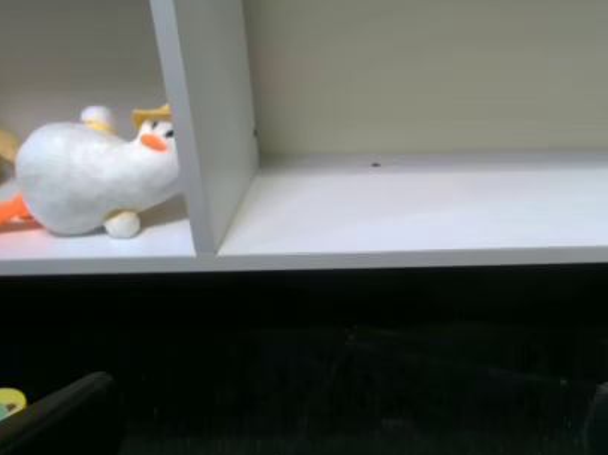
Is the white plush duck left or right of the gripper, and by how much? Answer in a sentence.

Measured sideways from the fingers, the position of the white plush duck is 17.4 cm to the left.

Suppose you drive the end effector forward by 40 cm. Would you still come up short of the white plush duck? (Y/N)

N

